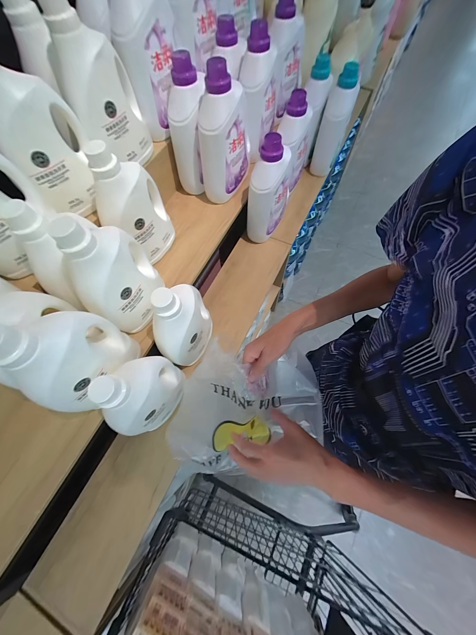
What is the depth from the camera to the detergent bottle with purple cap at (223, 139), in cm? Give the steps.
Opposite edges: (214, 57), (228, 201)
Actual size parallel to the image plane: about 44.0 cm
Size in pixels = sqrt((228 - 214)^2 + (201 - 57)^2) = 145 px
Focal length: about 230 px
Depth = focal length * actual size / size in pixels = 230 * 44.0 / 145 = 69.8 cm
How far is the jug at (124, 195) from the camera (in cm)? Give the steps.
Opposite edges: (103, 141), (152, 264)
Actual size parallel to the image plane: about 34.1 cm
Size in pixels = sqrt((152 - 103)^2 + (264 - 141)^2) = 132 px
Depth = focal length * actual size / size in pixels = 230 * 34.1 / 132 = 59.4 cm
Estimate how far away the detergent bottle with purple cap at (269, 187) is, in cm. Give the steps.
Opposite edges: (274, 131), (263, 242)
Actual size parallel to the image plane: about 37.7 cm
Size in pixels = sqrt((274 - 263)^2 + (242 - 131)^2) = 112 px
Depth = focal length * actual size / size in pixels = 230 * 37.7 / 112 = 77.4 cm
